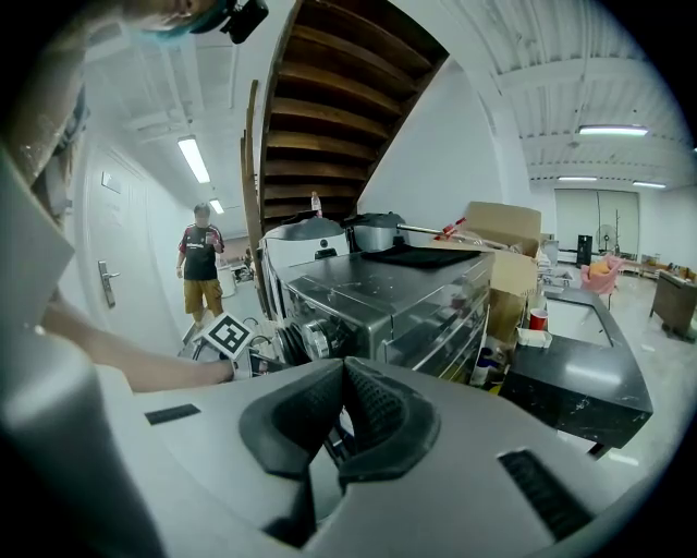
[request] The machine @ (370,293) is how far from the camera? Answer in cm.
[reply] Estimated at 23.4 centimetres.
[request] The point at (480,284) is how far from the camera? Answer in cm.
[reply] Estimated at 33.0 centimetres.
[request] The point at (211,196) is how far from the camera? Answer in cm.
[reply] Estimated at 302.2 centimetres.
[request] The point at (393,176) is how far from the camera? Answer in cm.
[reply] Estimated at 157.0 centimetres.
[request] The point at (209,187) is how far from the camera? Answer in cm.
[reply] Estimated at 262.8 centimetres.
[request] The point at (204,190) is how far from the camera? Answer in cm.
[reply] Estimated at 262.0 centimetres.
